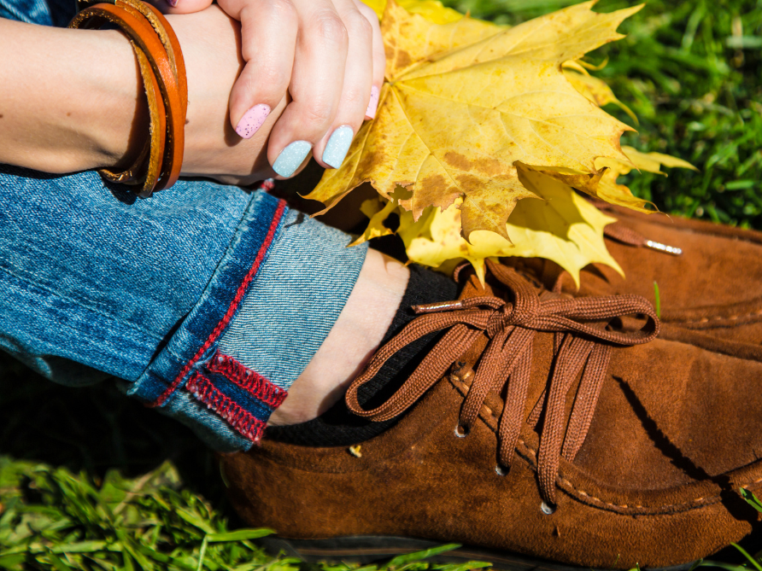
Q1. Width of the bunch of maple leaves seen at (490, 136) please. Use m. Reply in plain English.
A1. That'd be about 0.13 metres.

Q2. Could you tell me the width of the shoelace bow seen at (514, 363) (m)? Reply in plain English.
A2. 0.13 metres or so.

